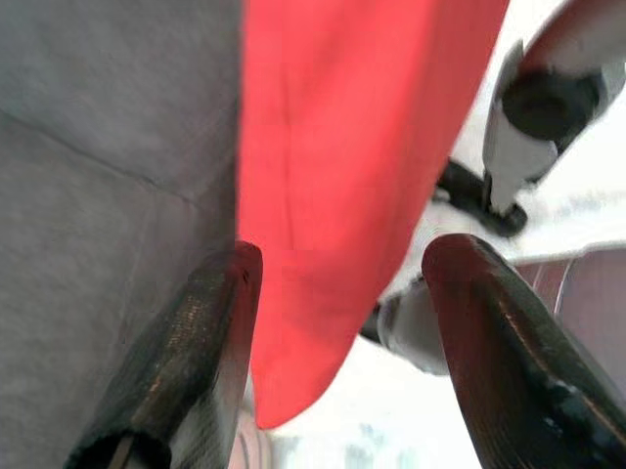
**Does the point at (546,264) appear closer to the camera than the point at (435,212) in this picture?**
Yes

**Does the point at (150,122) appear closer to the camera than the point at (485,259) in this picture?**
No

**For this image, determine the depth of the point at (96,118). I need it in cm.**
~32.5 centimetres

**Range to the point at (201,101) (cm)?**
~33.0 centimetres

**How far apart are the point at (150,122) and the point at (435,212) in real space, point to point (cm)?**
~51.7 centimetres

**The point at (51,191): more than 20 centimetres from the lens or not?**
Yes

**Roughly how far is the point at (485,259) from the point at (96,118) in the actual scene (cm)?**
~34.1 centimetres

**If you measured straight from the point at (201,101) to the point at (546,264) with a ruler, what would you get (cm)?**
~28.0 centimetres

